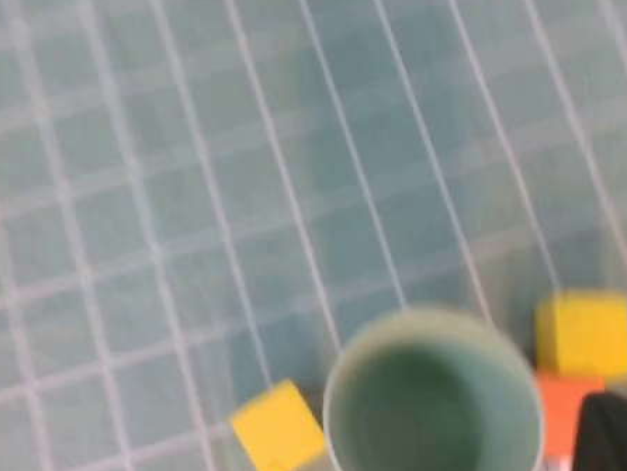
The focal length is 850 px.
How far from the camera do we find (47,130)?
475 mm

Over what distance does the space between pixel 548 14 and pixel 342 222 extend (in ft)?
0.57

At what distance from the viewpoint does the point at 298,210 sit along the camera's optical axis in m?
0.47

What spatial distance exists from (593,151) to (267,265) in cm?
19.4

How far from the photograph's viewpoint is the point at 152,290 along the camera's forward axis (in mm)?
454

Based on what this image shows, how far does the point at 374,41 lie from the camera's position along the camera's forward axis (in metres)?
0.49

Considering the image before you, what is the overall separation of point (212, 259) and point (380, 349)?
0.357 feet

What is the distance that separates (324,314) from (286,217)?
57 mm

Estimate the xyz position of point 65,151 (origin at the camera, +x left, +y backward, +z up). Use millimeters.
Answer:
(139, -472, 47)

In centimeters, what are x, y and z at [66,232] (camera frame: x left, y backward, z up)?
(13.5, -46.2, 0.2)

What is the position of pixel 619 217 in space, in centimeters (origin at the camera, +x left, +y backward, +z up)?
(-16.8, -47.6, 1.0)

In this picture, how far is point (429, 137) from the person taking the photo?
0.48 meters

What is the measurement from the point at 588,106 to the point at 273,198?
187 mm

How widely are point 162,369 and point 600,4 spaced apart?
12.83 inches

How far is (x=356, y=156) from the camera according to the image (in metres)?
0.48

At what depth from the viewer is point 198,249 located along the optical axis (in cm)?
45.9

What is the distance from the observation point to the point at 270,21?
0.49 metres

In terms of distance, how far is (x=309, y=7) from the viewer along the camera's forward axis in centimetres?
49.6
